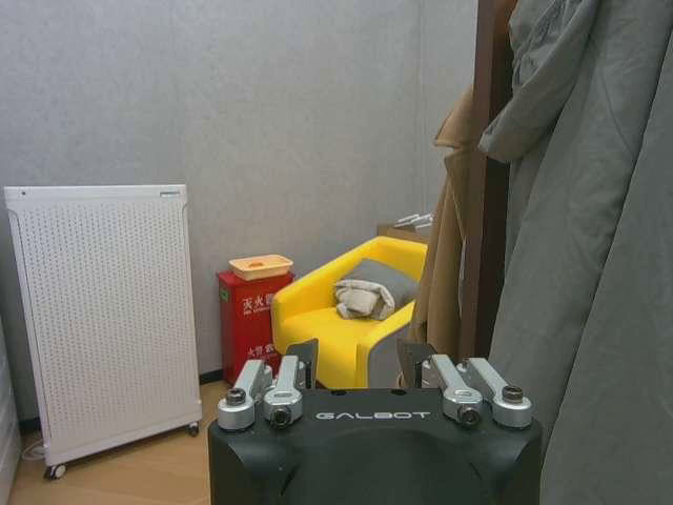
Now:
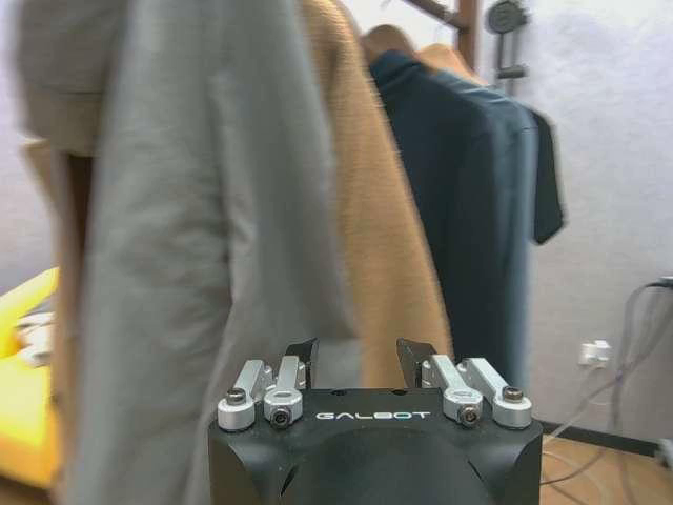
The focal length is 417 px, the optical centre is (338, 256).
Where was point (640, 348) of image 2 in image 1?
out of view
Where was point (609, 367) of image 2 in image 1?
out of view
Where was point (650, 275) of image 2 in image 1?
out of view
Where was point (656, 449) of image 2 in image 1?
out of view
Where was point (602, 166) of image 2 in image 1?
out of view
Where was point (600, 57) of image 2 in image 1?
out of view
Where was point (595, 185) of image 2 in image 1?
out of view
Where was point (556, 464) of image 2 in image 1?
out of view
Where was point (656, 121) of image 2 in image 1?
out of view
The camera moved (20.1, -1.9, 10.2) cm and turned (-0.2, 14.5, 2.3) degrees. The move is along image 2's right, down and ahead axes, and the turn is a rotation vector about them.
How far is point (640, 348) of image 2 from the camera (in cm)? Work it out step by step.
In image 1: out of view, so can't triangulate
Estimated depth: about 160.0 cm
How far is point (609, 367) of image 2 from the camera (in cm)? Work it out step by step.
In image 1: out of view, so can't triangulate
Estimated depth: about 166.1 cm
